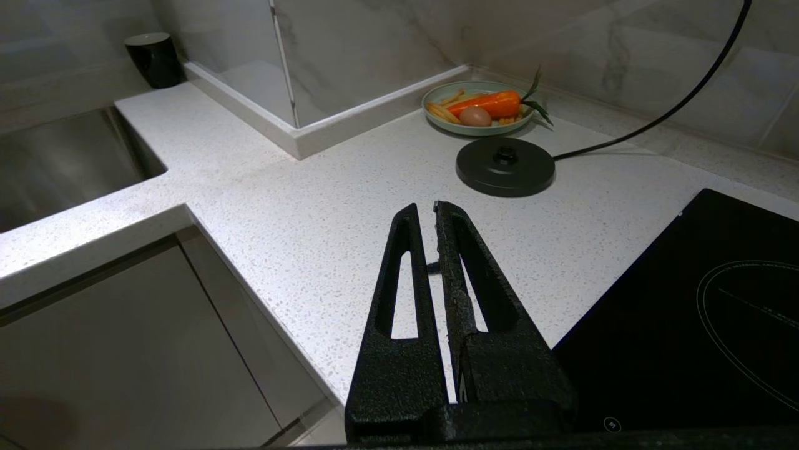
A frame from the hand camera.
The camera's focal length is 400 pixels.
The breadth of the small black cup is about 8.4 centimeters.
The camera is separated from the small black cup by 78.9 centimeters.
The estimated distance from the small black cup @ (151, 49) to the cooktop @ (678, 354) is 97.4 centimeters.
